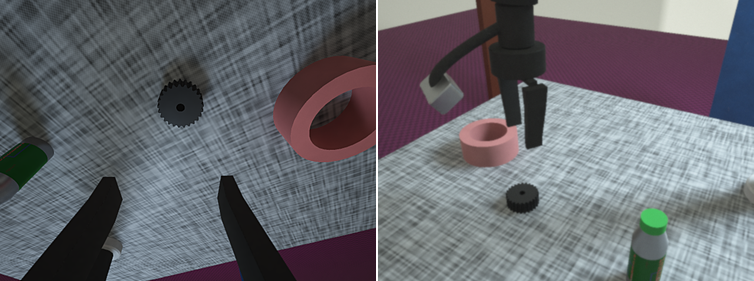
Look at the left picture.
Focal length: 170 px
I need to center on the roll of tape located at <316, 93>. Shift left or right? Use a full sentence.

Relative to the gripper, the roll of tape located at <316, 93> is on the right.

I need to center on the bottle located at <22, 165>. Shift left or right? Use a full sentence.

Relative to the gripper, the bottle located at <22, 165> is on the left.

Along the approach direction, how far must the gripper still advance to reach the roll of tape located at <316, 93>? Use a full sentence.

The approach-axis offset between the TCP and the roll of tape located at <316, 93> is 84 mm.

